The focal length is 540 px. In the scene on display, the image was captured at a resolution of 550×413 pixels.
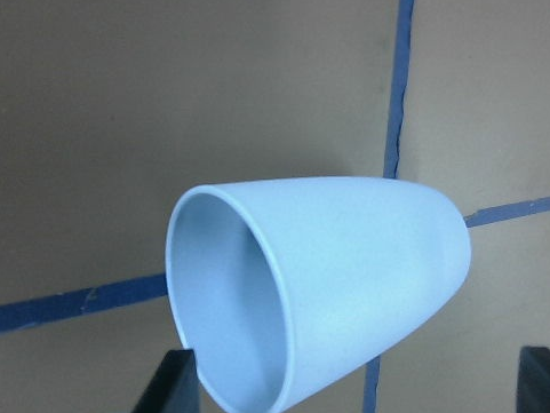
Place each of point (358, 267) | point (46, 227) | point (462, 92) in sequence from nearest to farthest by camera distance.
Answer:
point (358, 267), point (46, 227), point (462, 92)

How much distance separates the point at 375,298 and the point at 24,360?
0.406 feet

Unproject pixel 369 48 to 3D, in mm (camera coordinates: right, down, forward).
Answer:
(41, -68, 233)

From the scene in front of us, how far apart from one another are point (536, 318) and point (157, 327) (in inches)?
10.97

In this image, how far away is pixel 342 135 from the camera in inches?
9.33

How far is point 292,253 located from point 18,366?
0.11 meters

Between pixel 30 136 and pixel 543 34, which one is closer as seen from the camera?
pixel 30 136

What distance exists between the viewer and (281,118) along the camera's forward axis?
0.22 metres

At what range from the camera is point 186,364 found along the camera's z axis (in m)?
0.13

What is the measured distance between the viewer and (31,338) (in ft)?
0.62

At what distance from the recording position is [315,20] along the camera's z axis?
0.22 metres

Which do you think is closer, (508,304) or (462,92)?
(462,92)

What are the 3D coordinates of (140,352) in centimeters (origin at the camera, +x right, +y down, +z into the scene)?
(-5.3, 5.8, 21.2)

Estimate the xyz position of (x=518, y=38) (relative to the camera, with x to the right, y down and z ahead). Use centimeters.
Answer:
(13.0, -9.0, 28.1)

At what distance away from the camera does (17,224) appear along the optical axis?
17.9 cm

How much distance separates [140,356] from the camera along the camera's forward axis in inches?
8.37

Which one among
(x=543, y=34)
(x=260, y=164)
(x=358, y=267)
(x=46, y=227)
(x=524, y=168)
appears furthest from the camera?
(x=524, y=168)

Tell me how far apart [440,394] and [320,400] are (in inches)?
3.92

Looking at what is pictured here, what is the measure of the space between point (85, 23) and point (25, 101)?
0.03 metres

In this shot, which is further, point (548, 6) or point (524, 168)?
point (524, 168)

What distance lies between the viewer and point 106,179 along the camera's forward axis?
19.0cm

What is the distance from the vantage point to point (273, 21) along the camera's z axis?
20.8 centimetres

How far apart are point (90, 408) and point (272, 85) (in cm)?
14.3
